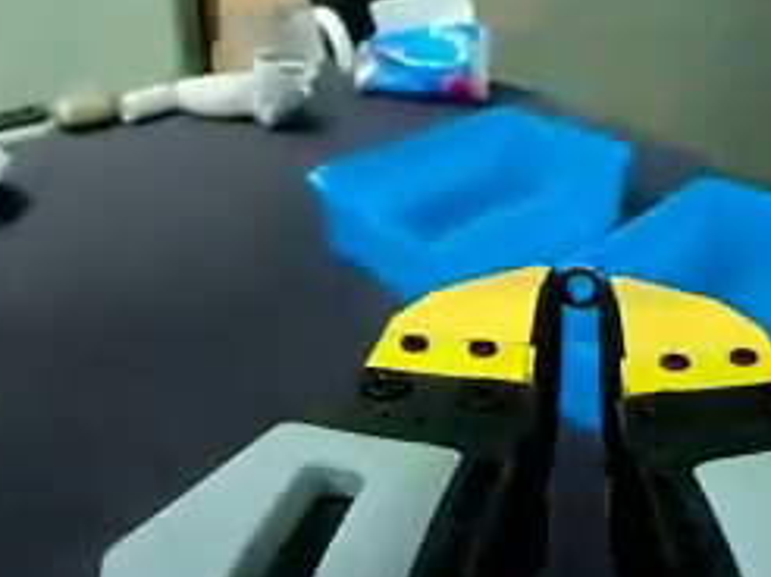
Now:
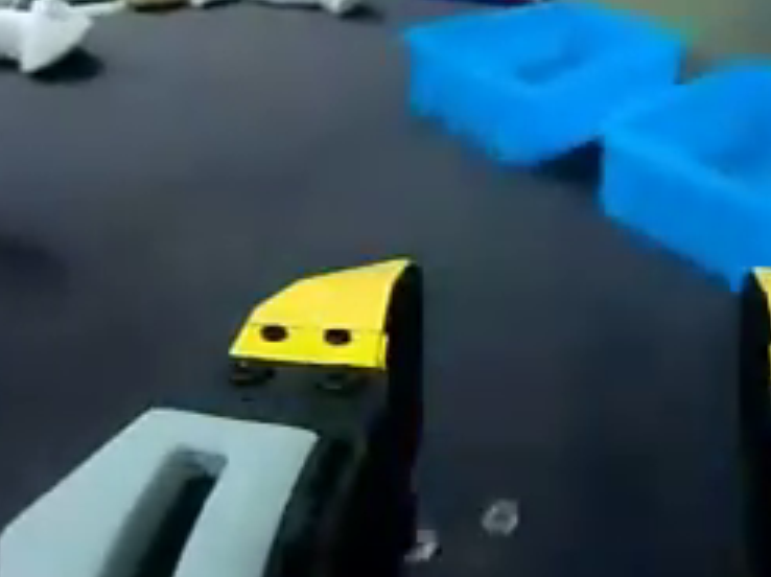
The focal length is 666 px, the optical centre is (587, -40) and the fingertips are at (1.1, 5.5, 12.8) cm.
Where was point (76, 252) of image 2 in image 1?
[2, 409]
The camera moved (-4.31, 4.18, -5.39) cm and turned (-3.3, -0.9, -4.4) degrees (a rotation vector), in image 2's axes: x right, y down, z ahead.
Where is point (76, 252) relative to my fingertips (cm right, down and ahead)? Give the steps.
Match in image 1: (2, 409)
Lens distortion: too large to triangulate
Depth ~ 20.8 cm
Right of the camera ~ -22.6 cm
Down from the camera ~ 13.0 cm
From the fingertips = (right, down, depth) - fingertips = (-22.6, 13.0, 20.8) - (1.1, 5.5, 12.8) = (-23.7, 7.5, 8.0) cm
Between the fingers? no
